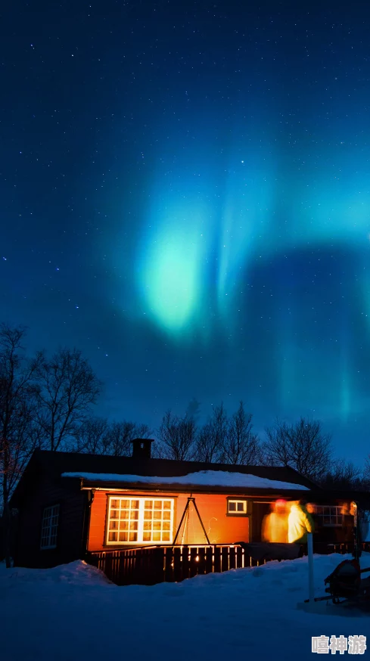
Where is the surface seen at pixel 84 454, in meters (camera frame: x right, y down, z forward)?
(-4.24, 5.24, 24.03)

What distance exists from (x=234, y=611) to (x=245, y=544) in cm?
719

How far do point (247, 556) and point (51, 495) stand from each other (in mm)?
9595

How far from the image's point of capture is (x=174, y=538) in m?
19.7

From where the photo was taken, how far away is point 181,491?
20109 mm

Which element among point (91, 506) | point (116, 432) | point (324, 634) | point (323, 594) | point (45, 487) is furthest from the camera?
point (116, 432)

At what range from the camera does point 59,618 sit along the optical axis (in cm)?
899

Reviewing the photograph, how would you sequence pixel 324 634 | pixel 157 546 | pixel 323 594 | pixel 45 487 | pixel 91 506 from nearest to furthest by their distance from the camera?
1. pixel 324 634
2. pixel 323 594
3. pixel 157 546
4. pixel 91 506
5. pixel 45 487

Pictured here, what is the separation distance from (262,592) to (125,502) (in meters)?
9.37

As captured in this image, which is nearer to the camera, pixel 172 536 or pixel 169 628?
pixel 169 628

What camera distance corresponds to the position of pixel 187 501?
20.3m

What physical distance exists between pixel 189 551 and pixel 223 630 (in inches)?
328

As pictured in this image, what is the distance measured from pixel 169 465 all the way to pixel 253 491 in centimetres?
464

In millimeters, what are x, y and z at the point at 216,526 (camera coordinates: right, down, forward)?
(1124, 7084, 20672)

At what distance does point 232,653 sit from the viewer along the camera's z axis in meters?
6.25

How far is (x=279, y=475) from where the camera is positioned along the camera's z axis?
2605 cm

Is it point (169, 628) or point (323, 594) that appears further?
point (323, 594)

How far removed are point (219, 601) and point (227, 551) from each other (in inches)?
217

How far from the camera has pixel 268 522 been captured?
2134cm

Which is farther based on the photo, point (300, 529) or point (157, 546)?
point (300, 529)

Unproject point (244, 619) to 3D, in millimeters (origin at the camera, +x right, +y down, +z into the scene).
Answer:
(846, 4148, 8180)

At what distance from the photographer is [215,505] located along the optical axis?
68.3 feet

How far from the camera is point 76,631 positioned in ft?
25.8
